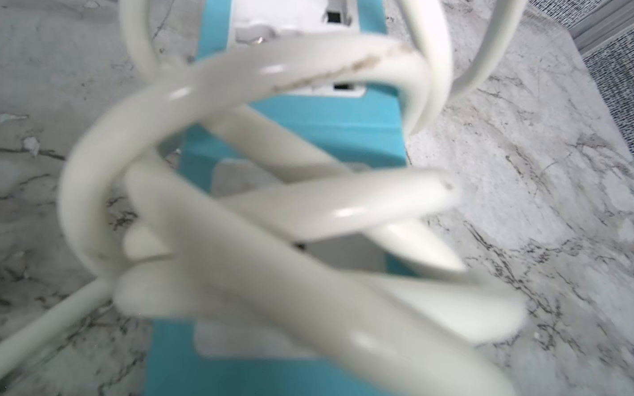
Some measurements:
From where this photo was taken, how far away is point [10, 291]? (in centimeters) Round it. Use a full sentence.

The camera is separated from point [10, 291] by 8 cm.

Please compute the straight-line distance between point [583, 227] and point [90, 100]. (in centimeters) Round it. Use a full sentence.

The actual distance between point [583, 227] and point [90, 100] is close to 33 cm.

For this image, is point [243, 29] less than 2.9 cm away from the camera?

no

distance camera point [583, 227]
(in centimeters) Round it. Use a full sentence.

Looking through the camera, point [583, 227] is about 25 cm away.

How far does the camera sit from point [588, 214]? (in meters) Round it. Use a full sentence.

The depth of point [588, 214] is 0.26 m.

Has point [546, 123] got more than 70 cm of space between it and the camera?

no

